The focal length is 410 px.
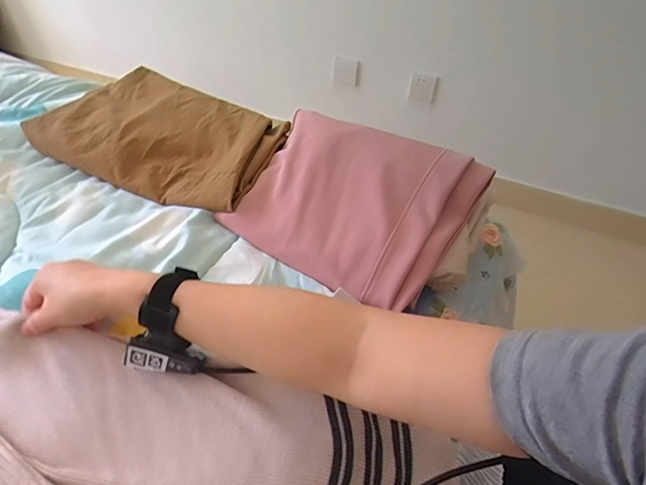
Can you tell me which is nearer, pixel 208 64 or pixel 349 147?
pixel 349 147

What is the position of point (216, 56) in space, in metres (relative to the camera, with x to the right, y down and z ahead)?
(-0.471, -0.823, 1.834)

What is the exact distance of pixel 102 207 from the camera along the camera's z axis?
58.4 centimetres

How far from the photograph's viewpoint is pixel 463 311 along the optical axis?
54.8 centimetres

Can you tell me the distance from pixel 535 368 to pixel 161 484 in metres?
0.306

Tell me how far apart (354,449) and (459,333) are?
0.522ft

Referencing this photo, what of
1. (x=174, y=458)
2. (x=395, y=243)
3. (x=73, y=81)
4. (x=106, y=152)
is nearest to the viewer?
(x=174, y=458)

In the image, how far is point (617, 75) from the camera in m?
0.512

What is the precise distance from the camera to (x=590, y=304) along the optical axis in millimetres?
1346

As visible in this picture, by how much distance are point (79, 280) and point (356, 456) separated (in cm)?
30.5

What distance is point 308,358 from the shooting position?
33.4cm

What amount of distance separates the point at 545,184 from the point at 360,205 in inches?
37.31

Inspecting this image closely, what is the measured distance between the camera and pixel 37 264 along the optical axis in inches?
20.14

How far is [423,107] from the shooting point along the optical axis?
1.443 metres

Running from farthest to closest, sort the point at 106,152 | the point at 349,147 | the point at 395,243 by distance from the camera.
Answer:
the point at 106,152 → the point at 349,147 → the point at 395,243

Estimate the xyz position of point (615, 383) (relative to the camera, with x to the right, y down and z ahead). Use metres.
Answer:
(0.150, 0.072, 0.211)

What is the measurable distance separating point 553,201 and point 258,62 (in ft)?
4.088

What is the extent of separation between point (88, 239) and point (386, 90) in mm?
1168

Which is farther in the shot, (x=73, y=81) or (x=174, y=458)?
(x=73, y=81)

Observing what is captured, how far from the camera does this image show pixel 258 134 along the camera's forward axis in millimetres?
668

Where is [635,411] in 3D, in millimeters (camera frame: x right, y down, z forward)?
(154, 83, 203)

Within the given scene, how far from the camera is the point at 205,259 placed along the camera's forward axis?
0.526 m

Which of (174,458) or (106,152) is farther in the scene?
(106,152)
